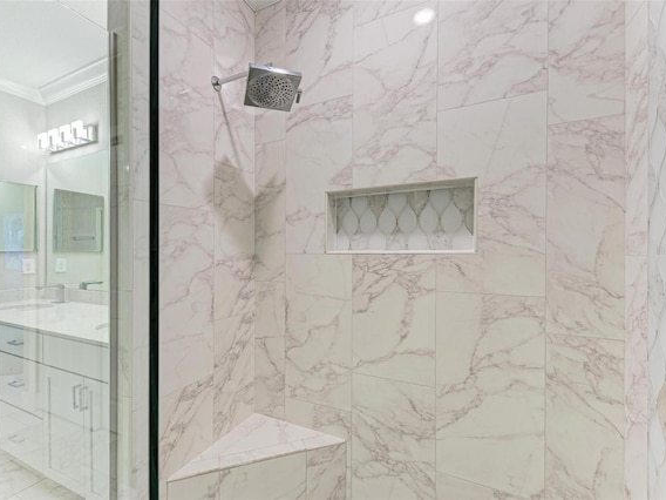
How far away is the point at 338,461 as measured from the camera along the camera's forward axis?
145cm

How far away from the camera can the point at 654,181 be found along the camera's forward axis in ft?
3.02

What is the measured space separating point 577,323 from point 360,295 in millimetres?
750

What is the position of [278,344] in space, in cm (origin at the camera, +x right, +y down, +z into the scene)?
(-26, 45, 162)

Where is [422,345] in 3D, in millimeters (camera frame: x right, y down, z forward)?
(347, 372, 1341)

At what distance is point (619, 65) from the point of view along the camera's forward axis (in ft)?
3.57

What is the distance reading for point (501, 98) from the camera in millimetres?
1226

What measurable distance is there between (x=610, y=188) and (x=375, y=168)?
0.78 m

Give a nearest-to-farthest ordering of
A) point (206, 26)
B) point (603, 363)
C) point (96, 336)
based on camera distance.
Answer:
1. point (96, 336)
2. point (603, 363)
3. point (206, 26)

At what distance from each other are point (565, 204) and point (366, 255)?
2.34 feet

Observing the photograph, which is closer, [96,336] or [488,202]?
[96,336]

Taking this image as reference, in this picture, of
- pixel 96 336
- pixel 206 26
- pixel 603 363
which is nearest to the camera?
pixel 96 336

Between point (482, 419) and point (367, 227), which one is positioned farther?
point (367, 227)

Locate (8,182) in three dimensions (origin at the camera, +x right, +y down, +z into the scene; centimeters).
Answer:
(-53, -11, 55)

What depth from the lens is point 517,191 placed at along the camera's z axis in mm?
1208

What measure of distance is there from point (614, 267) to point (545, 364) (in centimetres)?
38

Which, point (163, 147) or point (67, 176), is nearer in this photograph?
point (67, 176)

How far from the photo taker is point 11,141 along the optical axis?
56 cm

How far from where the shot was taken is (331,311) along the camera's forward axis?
1.51 meters

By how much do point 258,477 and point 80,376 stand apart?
38.8 inches

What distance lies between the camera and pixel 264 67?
1186 millimetres

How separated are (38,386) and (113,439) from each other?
0.62 ft

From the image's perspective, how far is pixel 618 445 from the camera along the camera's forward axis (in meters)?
1.09
